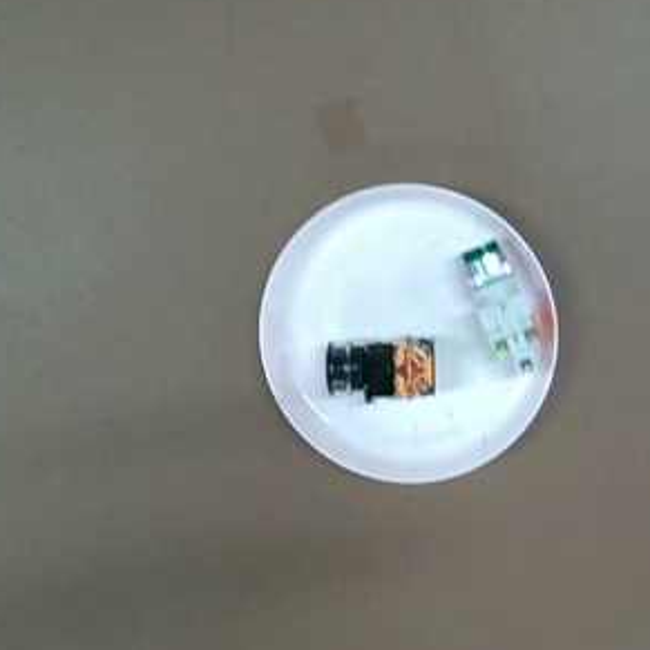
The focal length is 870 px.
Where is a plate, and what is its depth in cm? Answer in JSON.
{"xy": [374, 271], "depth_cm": 54.5}
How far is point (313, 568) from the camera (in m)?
0.588
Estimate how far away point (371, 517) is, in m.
0.580
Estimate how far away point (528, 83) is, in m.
0.521
